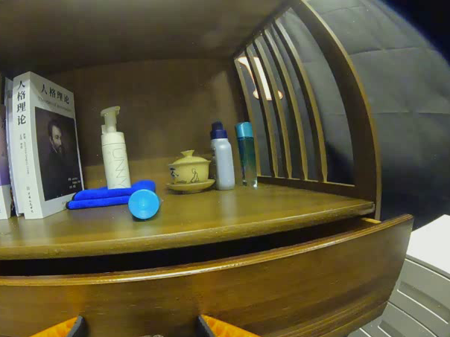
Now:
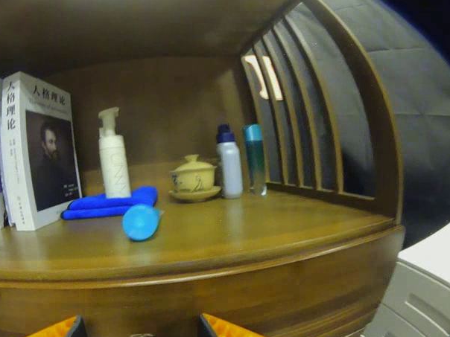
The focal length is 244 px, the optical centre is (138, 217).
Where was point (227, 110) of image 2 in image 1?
[221, 109]
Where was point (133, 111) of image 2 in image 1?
[133, 110]
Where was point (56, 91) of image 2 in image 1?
[62, 90]
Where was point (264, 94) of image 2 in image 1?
[255, 94]
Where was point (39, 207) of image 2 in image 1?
[46, 197]
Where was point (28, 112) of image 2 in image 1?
[37, 109]
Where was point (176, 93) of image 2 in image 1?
[172, 93]
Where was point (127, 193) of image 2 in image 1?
[127, 184]
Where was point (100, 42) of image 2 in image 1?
[103, 45]
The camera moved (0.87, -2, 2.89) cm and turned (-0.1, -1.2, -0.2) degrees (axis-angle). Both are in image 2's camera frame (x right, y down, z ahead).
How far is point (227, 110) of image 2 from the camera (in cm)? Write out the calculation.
Match in image 1: (221, 109)
Lens distortion: too large to triangulate
Depth ≈ 45.3 cm
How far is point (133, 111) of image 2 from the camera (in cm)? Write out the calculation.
Match in image 1: (133, 110)
Lens distortion: too large to triangulate
Depth ≈ 46.4 cm
